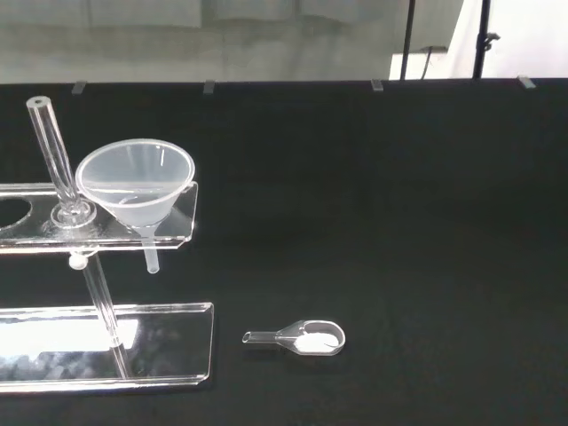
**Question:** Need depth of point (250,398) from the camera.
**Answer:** 52.1 centimetres

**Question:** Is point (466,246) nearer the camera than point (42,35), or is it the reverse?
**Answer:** Point (466,246)

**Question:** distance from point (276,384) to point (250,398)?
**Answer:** 2.9 centimetres

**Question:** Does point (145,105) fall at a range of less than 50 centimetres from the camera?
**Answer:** No

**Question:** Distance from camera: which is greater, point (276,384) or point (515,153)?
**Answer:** Point (515,153)

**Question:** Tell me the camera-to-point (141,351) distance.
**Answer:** 55.9 centimetres

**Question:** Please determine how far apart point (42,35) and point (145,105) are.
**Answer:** 48.3 centimetres

